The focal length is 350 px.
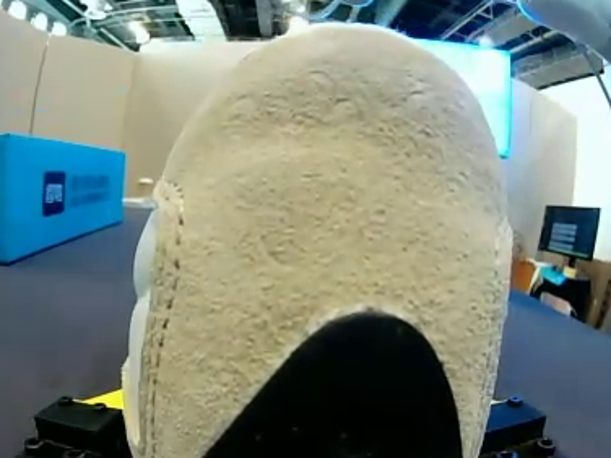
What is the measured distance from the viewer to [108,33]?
449.0 cm

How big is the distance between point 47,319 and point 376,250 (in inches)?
9.06

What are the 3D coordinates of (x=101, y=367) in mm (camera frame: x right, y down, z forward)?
(-107, 71, 147)

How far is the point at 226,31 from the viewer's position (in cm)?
514.6

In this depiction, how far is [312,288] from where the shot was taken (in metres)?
0.060

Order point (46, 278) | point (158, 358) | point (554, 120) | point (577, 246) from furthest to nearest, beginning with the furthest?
1. point (554, 120)
2. point (577, 246)
3. point (46, 278)
4. point (158, 358)

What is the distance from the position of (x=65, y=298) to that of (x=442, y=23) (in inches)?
228.89

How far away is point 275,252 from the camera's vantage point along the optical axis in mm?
61

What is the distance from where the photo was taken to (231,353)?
0.189 feet

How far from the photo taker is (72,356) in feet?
0.487

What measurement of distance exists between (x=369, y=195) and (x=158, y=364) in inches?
2.03

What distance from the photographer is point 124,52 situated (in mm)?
2180

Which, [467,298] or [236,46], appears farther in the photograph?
[236,46]

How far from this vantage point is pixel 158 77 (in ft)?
7.477

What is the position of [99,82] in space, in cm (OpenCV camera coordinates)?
(-152.6, -114.2, 208.6)

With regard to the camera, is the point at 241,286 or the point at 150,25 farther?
the point at 150,25

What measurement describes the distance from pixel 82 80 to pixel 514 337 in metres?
2.763

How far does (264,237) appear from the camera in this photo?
0.062 meters

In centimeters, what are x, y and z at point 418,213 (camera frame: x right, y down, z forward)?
(2.2, -0.3, 6.5)

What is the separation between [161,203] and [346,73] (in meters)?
0.046

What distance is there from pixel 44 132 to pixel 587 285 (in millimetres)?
3898

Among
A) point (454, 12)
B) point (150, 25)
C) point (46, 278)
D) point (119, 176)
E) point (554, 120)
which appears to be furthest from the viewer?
point (150, 25)

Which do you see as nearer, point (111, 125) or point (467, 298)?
point (467, 298)
